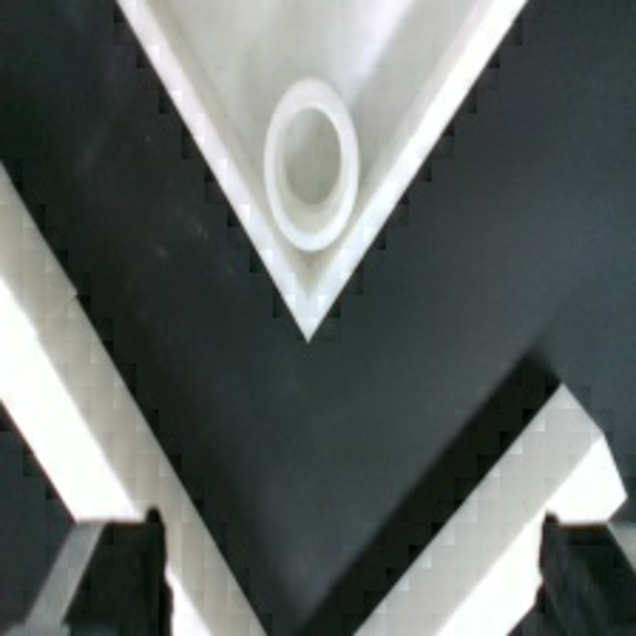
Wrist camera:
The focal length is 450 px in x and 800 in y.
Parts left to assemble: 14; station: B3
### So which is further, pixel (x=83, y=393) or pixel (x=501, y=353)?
pixel (x=501, y=353)

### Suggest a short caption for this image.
White parts on a dark surface

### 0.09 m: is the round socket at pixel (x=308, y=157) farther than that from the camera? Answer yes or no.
yes

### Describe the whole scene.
A white piece with raised edges points its corner down from the top of the view, with a round ring set inside that corner. Thick white bars run diagonally at the lower left and lower right on a dark surface. Dark gripper fingertips show in the two bottom corners.

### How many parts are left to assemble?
14 parts

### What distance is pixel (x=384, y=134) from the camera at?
about 0.185 m

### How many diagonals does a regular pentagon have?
A regular pentagon has five diagonals.

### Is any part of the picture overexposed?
Yes, parts of the white bars are so bright that they look washed out.

